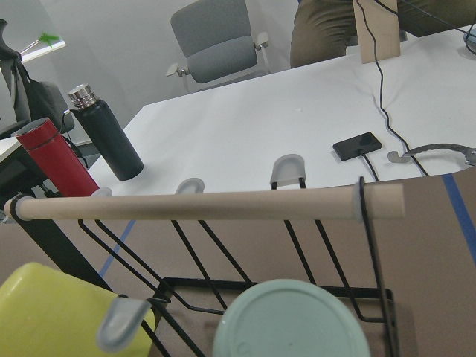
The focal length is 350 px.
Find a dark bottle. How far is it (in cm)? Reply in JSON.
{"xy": [93, 113], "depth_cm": 72.7}
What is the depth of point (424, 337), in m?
0.256
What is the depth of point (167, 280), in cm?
38.8
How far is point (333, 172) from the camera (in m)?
0.602
